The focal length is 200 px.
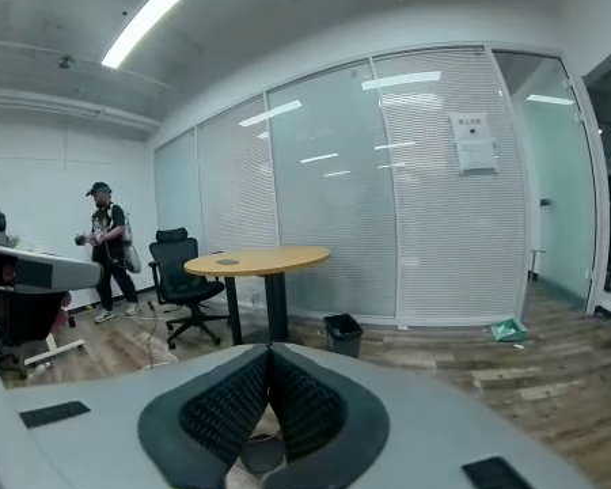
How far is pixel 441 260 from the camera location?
153.6 cm

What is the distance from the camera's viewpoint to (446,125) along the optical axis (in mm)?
1370

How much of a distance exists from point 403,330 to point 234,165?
2.292 metres

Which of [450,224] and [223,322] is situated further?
[223,322]

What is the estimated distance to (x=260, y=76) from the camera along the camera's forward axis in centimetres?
183.0

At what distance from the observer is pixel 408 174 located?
5.053 ft

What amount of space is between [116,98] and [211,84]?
1.575 m

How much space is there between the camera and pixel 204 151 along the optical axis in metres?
2.195

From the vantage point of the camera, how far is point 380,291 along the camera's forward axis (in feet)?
5.695

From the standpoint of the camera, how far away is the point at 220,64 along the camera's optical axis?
194.7 centimetres

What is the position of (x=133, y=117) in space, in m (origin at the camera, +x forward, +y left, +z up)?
(1.963, 2.307, 1.796)

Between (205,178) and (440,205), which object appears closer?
(440,205)

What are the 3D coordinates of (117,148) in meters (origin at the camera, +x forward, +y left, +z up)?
(2.099, 2.714, 1.443)

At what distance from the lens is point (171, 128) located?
236.2 cm

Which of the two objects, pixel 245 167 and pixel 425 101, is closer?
pixel 425 101

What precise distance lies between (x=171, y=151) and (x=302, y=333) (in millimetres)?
2915

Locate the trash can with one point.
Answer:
[260,453]

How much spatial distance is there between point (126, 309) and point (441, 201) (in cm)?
356.0
